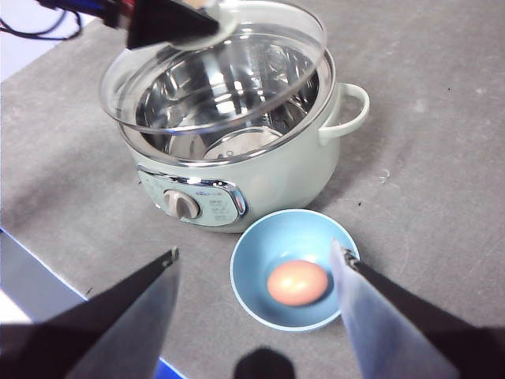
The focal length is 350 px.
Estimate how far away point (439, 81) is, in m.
0.53
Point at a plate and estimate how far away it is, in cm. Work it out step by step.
Pixel: (260, 245)
Edges: (271, 326), (309, 211)
Span in pixels = √((309 - 271)² + (326 - 211)²) = 121 px
Actual span ≈ 11.8 cm
Distance = focal length × actual span / span in pixels = 350 × 11.8 / 121 = 34.1 cm
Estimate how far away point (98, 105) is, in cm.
63.3
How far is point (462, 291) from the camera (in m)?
0.34
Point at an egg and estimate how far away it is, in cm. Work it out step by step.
Pixel: (298, 283)
Edges: (267, 283), (327, 283)
Span in pixels = 327 - 267 = 60 px
Actual span ≈ 5.9 cm
Distance = focal length × actual span / span in pixels = 350 × 5.9 / 60 = 34.4 cm
